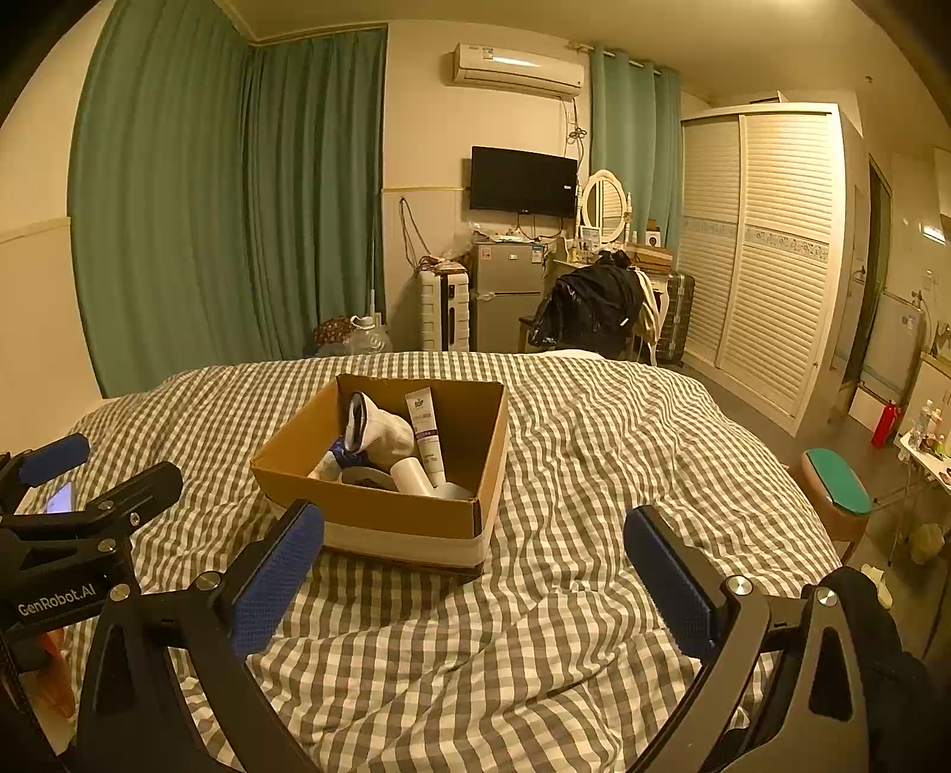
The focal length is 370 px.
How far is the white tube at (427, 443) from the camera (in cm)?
43.7
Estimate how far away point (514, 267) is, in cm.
208.2
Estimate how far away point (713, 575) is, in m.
0.07
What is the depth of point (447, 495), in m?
0.39
